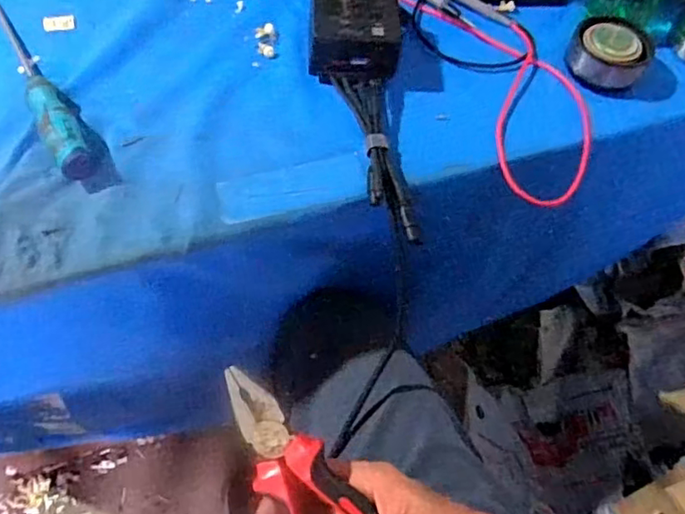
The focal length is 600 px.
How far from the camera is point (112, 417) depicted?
0.711m

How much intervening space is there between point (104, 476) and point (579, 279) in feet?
2.610

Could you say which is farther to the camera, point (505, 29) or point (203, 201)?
point (505, 29)

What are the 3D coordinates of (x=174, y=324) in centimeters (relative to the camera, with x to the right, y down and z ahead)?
(-15.9, 6.4, 56.5)

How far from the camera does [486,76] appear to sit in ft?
1.779

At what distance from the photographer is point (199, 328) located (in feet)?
1.962

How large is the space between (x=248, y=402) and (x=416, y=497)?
10.8 cm

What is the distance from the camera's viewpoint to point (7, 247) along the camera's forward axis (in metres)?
0.403

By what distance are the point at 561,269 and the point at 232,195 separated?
61.9 cm

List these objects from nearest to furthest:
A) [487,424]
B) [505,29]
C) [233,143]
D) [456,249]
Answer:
[233,143]
[505,29]
[456,249]
[487,424]

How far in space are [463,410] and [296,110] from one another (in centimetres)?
59.3

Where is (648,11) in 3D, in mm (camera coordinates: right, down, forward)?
(288, -233, 582)

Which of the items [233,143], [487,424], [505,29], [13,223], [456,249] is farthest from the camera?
[487,424]

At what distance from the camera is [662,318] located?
918 mm

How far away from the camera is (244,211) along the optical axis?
44.5 cm

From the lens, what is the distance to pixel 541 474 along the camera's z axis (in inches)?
39.00

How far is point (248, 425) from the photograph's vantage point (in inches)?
13.48

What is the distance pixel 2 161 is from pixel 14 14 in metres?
0.170

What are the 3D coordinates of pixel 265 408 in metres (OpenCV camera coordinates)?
(-0.044, 0.086, 0.341)

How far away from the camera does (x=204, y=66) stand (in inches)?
20.31

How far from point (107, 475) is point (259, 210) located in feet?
2.242

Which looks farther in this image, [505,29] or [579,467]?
[579,467]
